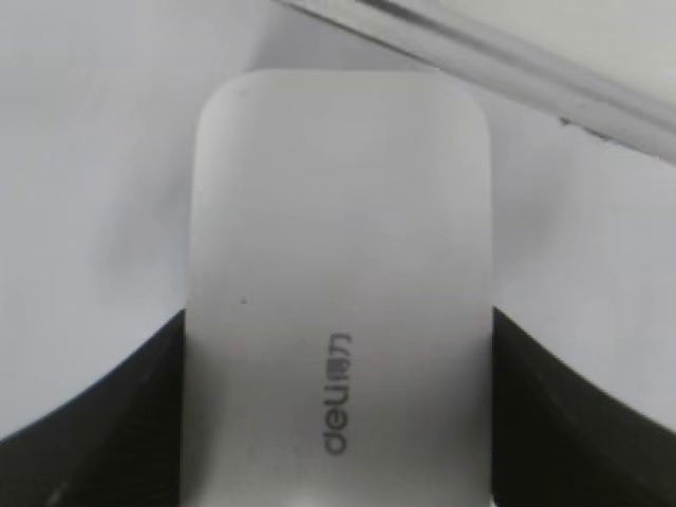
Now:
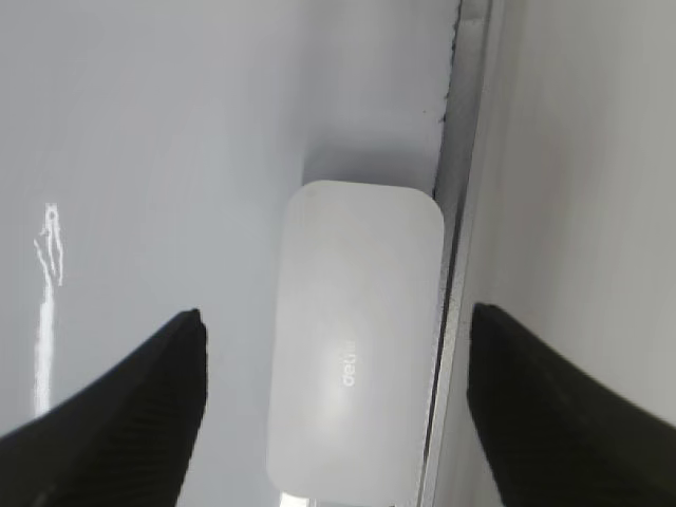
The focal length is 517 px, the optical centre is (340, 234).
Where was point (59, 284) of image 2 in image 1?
out of view
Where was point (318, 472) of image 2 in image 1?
out of view
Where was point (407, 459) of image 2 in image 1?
out of view
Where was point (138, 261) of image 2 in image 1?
out of view
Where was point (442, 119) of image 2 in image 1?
out of view
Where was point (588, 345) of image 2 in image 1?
out of view
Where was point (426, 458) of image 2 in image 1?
out of view
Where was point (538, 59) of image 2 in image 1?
out of view
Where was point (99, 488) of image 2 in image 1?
on the gripper
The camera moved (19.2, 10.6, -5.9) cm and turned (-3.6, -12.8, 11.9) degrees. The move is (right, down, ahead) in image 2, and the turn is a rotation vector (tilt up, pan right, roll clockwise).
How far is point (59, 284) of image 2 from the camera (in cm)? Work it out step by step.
In image 1: out of view, so can't triangulate
Estimated depth ≈ 24.4 cm
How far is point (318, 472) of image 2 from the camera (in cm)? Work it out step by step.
In image 1: out of view, so can't triangulate
Estimated depth ≈ 22.0 cm
